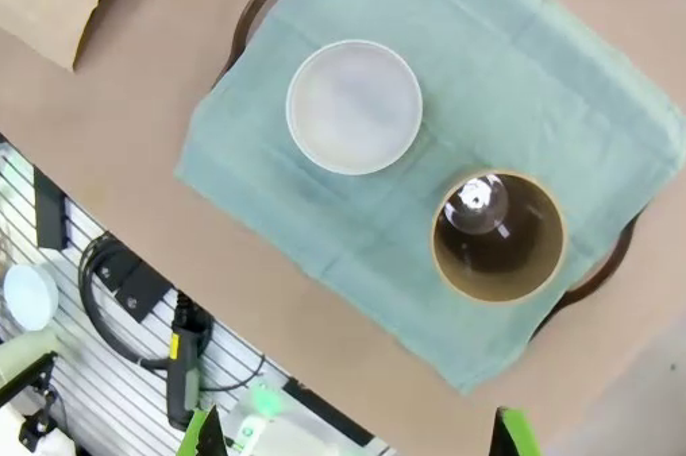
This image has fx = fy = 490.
- Would swinging the camera left bring the tan cup closer to the middle of the image?
Options: no | yes
- no
- Relative to the tan cup, is the camera's pointing error a leftward one?
Options: no | yes
- yes
